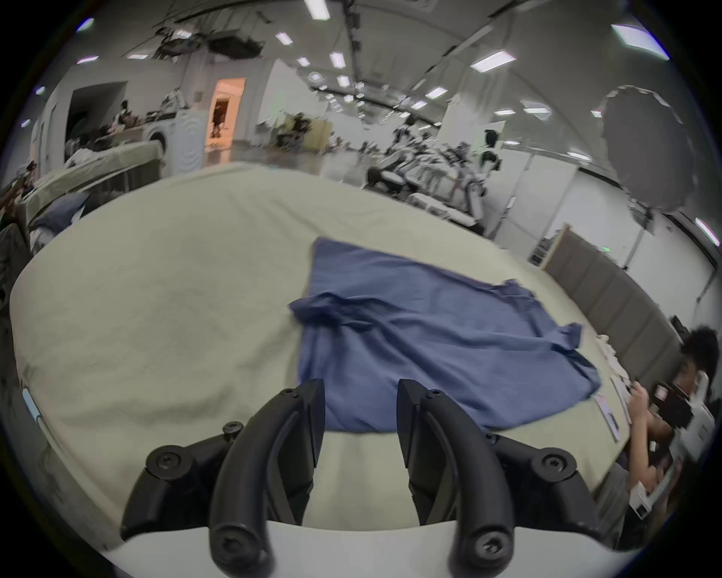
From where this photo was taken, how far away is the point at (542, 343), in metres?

roughly 0.307 m

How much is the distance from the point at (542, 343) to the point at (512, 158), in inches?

roughly 164.7 in

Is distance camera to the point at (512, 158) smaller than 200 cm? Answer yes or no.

no

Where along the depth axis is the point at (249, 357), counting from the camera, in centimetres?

roughly 16.7 cm

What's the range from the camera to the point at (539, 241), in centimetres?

roughly 214.1 cm

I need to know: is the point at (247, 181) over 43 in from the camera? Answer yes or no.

no

